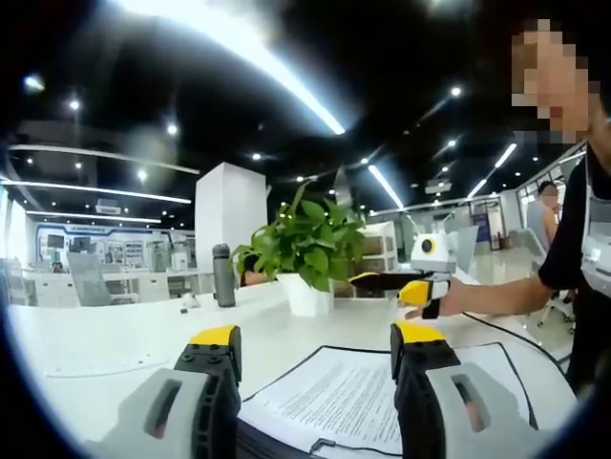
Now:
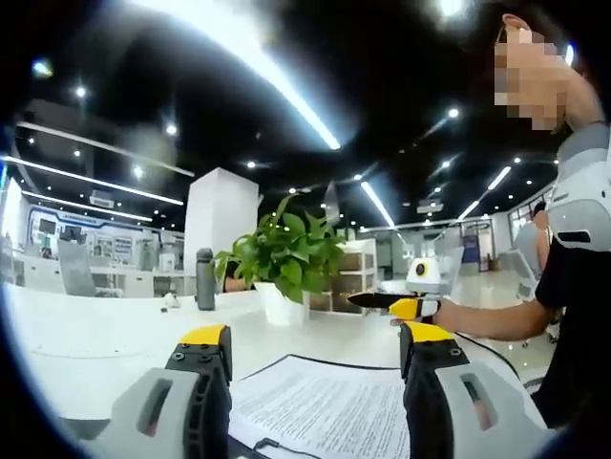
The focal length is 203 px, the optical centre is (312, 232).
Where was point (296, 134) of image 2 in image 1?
[299, 122]
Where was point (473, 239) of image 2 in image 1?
[482, 218]
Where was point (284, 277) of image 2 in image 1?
[308, 266]
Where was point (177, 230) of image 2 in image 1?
[186, 229]
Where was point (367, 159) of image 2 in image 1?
[372, 142]
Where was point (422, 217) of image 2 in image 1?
[431, 198]
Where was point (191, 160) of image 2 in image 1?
[195, 158]
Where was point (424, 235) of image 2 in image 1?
[434, 216]
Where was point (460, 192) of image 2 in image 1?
[467, 171]
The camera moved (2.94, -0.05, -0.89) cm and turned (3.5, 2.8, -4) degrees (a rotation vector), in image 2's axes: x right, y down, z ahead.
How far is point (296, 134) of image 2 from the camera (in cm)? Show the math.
Match in image 1: (299, 122)
Lens distortion: too large to triangulate
Depth by eye: about 283.8 cm
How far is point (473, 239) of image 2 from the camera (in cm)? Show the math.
Match in image 1: (482, 218)
Lens distortion: too large to triangulate
Depth by eye: about 456.9 cm
